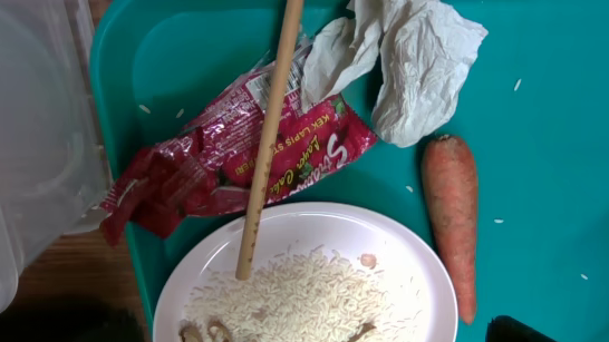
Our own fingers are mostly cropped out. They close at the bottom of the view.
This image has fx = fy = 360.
The lateral and vertical move bringing the gripper in line with the carrot located at 448,160 is 7.1cm to the right and 0.8cm up.
From the wrist cam's viewpoint, getting the tool on the white tissue located at 431,38 means going up.
The estimated depth of the carrot located at 448,160 from the camera is 18.9cm.
